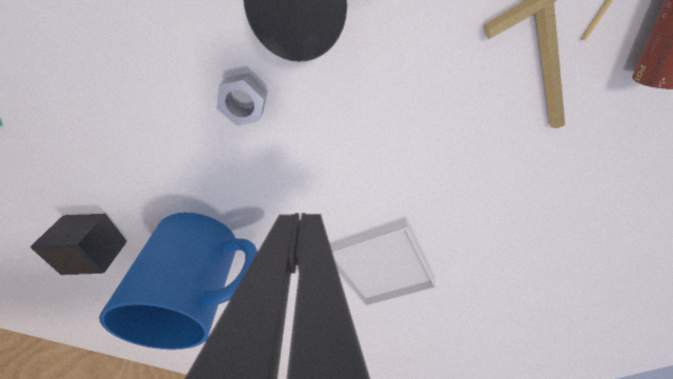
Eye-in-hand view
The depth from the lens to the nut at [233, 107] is 17.6 centimeters.
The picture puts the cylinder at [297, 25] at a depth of 12.0 centimeters.
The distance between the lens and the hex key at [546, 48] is 15.8 centimeters.
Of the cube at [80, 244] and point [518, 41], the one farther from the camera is the cube at [80, 244].
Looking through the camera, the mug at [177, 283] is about 19.3 centimeters away.
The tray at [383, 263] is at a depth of 28.6 centimeters.
